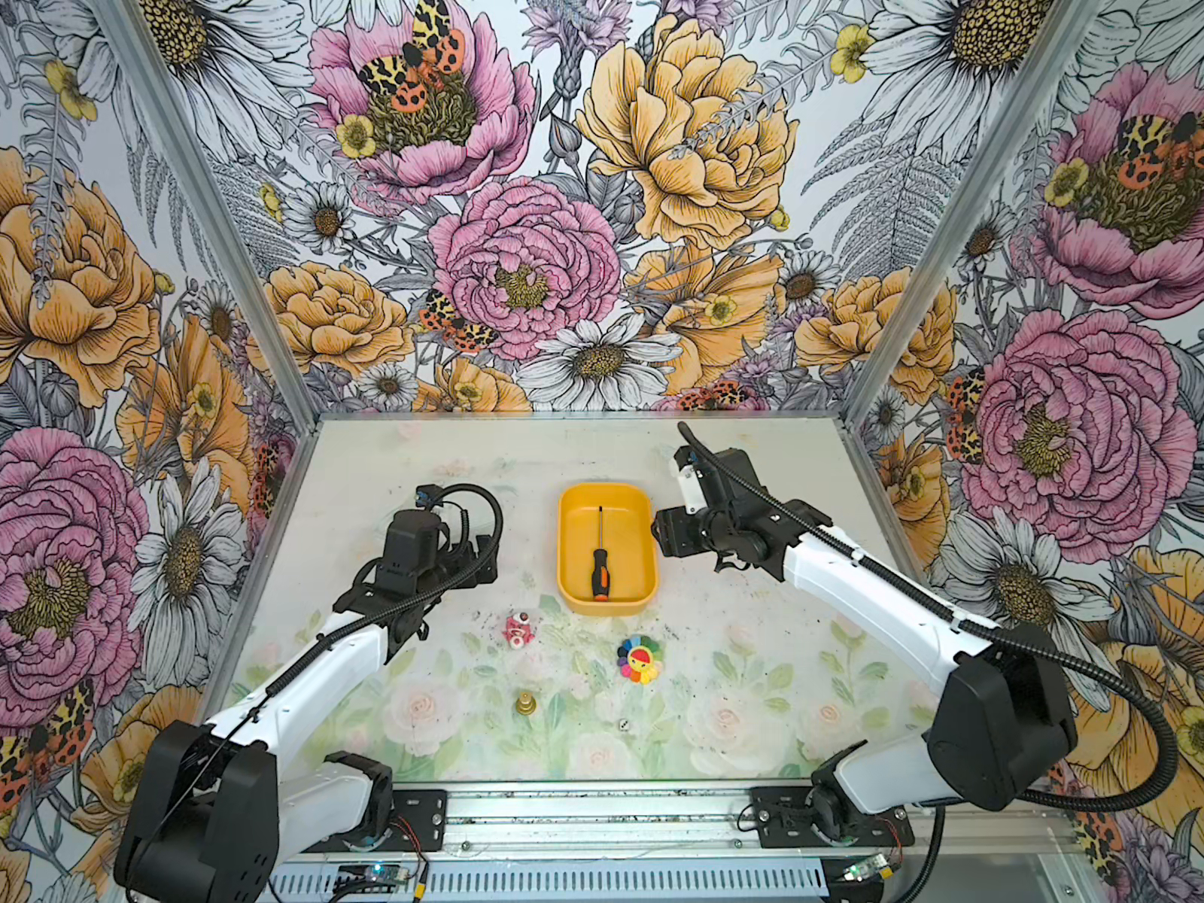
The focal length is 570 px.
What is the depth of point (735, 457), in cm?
66.2
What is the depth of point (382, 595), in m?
0.63
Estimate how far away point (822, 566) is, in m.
0.55
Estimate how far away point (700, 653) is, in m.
0.91
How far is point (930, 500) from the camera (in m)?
1.03
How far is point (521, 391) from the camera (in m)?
1.24
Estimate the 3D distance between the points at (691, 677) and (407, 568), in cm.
48.4
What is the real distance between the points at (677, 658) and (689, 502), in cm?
29.0
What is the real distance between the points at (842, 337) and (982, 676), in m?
0.86
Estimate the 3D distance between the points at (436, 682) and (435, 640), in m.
0.07
